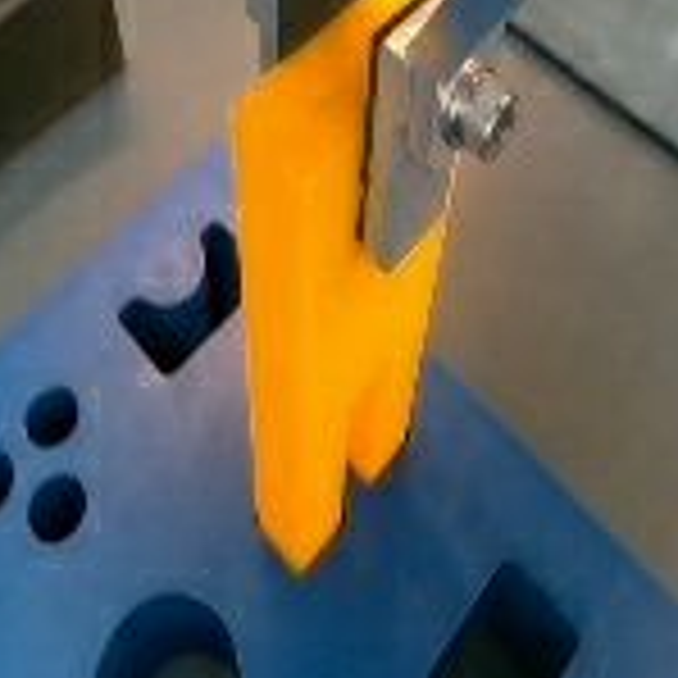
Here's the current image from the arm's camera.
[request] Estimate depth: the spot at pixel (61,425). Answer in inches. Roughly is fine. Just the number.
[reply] 10
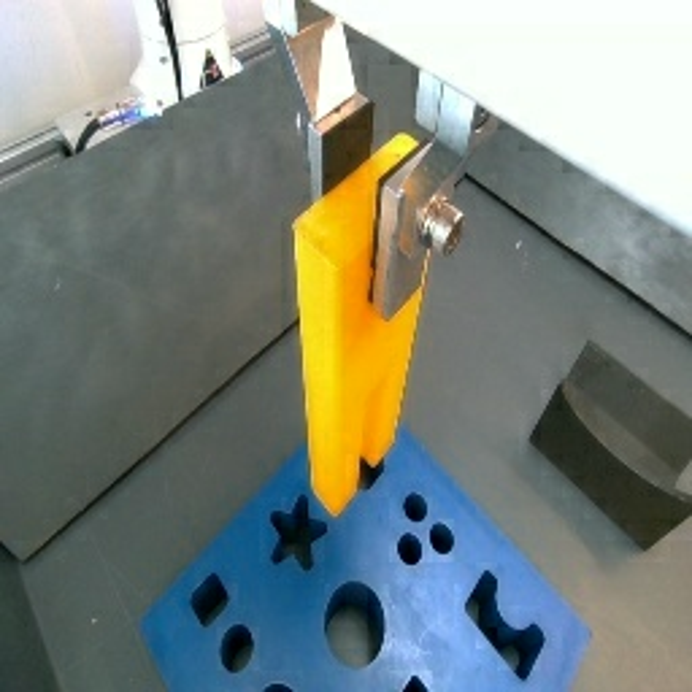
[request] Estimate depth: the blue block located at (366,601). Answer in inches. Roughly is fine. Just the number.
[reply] 13
